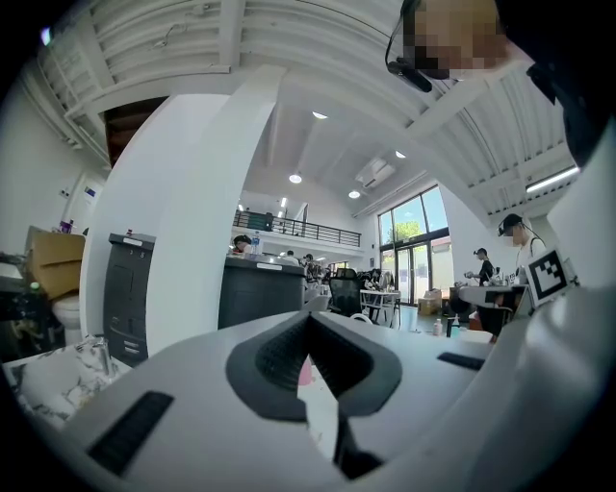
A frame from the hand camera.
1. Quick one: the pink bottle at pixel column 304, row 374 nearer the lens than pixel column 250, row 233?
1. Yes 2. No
1.
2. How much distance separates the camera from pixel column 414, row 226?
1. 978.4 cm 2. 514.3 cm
2.
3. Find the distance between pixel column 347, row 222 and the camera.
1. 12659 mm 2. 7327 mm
2.
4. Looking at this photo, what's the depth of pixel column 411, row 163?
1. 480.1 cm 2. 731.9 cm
1.
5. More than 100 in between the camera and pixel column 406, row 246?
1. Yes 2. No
1.
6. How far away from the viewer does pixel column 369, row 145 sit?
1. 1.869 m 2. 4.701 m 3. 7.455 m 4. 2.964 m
2.
